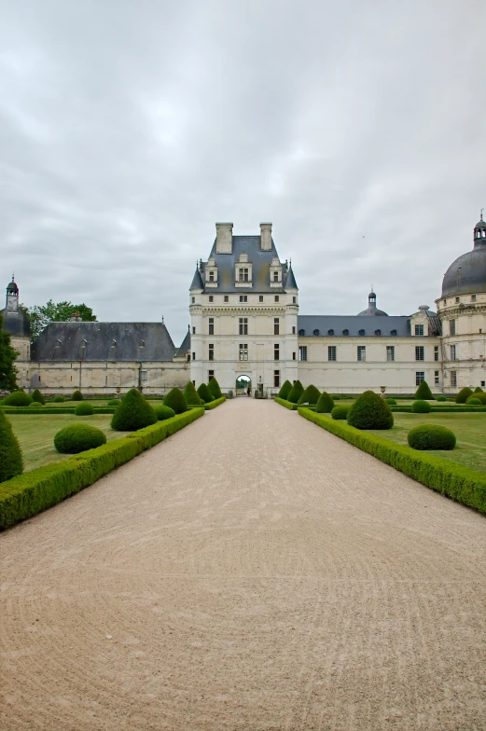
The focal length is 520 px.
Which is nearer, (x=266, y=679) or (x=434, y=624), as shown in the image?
(x=266, y=679)

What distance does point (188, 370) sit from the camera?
51062mm

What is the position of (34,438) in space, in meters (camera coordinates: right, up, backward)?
(-6.20, -2.17, -15.45)

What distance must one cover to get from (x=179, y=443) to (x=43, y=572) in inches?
401

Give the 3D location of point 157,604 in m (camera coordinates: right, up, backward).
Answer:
(-0.72, -2.01, -4.39)

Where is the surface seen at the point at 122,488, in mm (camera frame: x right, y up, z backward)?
(-2156, -2197, -9336)

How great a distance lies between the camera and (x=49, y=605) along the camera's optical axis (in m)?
4.39

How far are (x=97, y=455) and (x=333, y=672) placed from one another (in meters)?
7.53

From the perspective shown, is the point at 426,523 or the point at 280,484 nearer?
the point at 426,523

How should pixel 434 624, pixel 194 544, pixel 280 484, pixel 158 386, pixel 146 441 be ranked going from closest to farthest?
pixel 434 624 → pixel 194 544 → pixel 280 484 → pixel 146 441 → pixel 158 386

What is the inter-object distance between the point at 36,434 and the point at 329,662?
49.7 feet

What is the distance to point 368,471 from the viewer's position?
10.8 m

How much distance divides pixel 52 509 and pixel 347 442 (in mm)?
9773

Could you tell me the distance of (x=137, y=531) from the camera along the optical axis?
660cm

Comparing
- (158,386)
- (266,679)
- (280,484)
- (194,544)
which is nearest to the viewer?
(266,679)

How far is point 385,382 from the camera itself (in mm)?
52812

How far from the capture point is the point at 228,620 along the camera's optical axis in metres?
4.10

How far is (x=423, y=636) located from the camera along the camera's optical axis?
3.84 m

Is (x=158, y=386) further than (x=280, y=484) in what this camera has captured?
Yes

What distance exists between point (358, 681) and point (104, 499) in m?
5.98

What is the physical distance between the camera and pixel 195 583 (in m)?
4.83

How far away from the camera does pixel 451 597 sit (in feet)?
14.9

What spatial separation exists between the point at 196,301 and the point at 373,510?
44.6 metres
